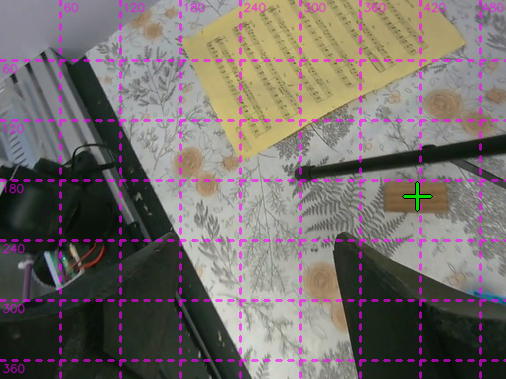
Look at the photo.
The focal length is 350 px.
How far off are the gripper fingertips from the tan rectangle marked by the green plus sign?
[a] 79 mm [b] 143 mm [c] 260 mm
c
